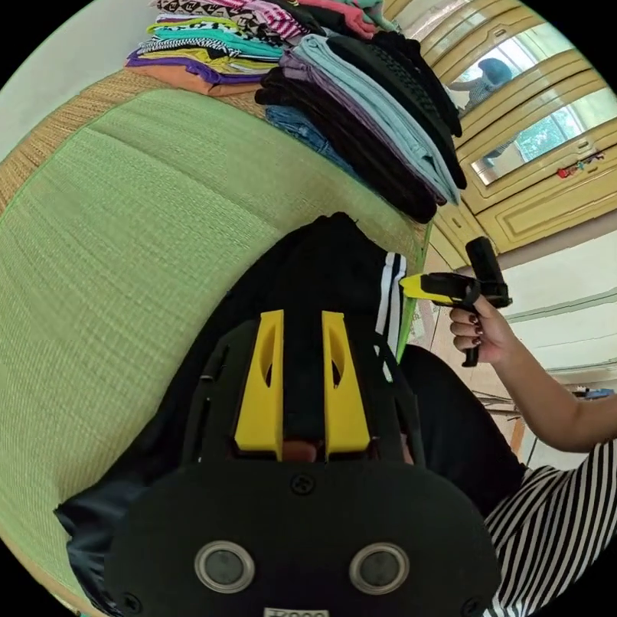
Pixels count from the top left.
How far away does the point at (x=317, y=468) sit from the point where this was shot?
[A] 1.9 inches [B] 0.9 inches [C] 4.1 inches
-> [A] 1.9 inches
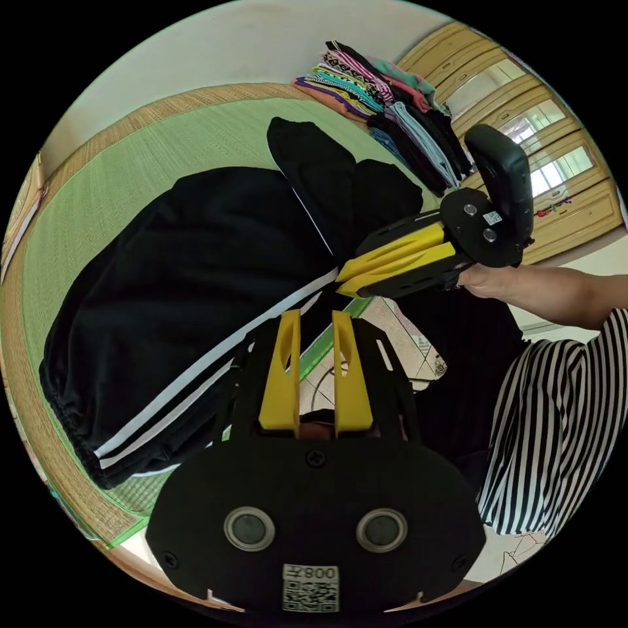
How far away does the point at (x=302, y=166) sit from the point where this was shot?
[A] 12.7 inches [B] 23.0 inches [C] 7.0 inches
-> [C] 7.0 inches
